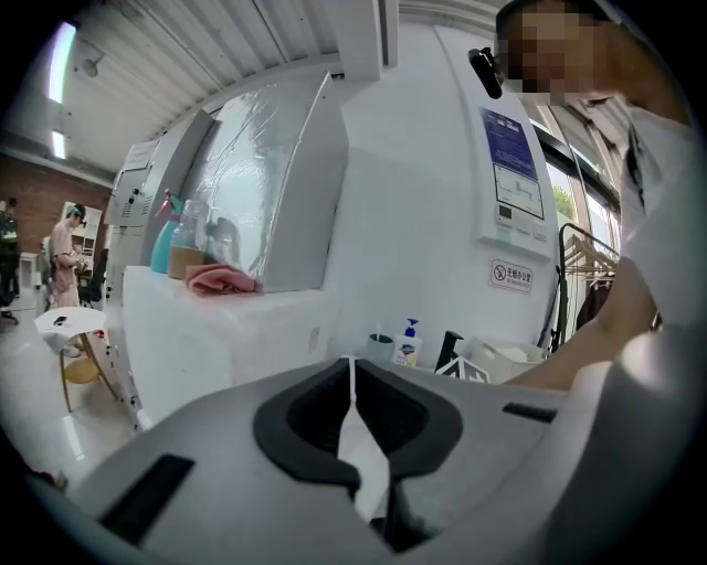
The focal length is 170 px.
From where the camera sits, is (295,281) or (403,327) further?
(403,327)

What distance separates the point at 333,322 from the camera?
0.58 metres

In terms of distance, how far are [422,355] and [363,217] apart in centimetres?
60.9

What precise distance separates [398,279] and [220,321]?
0.58 meters

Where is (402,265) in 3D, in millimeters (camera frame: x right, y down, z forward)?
(195, -56, 632)

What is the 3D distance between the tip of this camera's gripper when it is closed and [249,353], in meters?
0.15

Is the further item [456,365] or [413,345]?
[413,345]

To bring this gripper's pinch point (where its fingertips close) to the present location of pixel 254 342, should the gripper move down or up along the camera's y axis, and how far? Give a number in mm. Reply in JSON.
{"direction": "down", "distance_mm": 26}

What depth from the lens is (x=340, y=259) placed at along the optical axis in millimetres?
661

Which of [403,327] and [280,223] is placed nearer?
[280,223]

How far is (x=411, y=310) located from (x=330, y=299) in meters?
0.32

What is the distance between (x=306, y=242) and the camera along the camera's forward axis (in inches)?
17.95

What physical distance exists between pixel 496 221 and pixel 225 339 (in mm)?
891

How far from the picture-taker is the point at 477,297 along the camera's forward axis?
589mm

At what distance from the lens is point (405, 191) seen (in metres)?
0.64

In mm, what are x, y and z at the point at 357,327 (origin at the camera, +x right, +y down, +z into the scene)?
(18, 188, 642)

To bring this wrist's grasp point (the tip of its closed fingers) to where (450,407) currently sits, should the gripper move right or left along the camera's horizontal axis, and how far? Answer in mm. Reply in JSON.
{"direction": "right", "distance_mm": 30}

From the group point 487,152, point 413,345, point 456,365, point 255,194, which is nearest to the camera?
point 456,365

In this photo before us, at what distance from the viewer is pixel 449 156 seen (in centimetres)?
62.0

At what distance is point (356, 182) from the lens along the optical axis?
66.6 centimetres

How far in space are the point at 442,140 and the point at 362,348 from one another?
1050 millimetres

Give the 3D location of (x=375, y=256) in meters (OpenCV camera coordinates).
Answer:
(0.088, -0.092, 0.646)

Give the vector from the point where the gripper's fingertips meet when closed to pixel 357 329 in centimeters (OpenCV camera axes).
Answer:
(1.0, 14.4, 53.2)

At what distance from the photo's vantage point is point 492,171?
55.2cm

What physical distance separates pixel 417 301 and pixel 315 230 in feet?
1.49

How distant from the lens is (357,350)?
63.7 cm

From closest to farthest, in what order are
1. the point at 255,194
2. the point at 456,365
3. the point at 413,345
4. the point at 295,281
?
the point at 456,365, the point at 255,194, the point at 295,281, the point at 413,345
